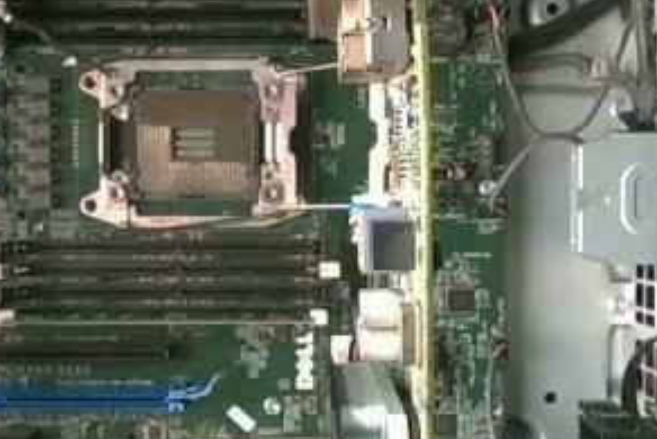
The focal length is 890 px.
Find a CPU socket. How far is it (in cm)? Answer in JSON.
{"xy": [192, 127], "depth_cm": 40.4}
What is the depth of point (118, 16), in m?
0.40
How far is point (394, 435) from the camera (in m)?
0.14
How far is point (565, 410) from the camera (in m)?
0.43
